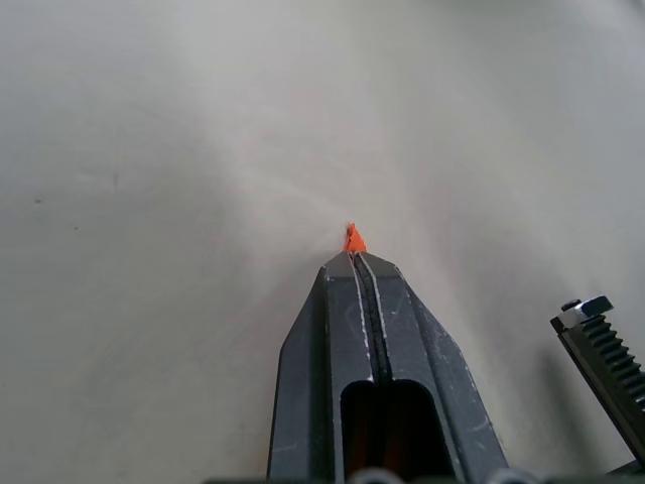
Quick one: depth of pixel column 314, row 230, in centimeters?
About 11.1 cm
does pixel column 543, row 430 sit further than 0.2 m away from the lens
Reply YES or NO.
NO
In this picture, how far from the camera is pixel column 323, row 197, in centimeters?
About 11.6 cm
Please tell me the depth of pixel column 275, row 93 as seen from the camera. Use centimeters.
About 12.0 cm
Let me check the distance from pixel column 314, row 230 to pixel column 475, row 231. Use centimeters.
About 5.8 cm
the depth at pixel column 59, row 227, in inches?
About 3.3 in
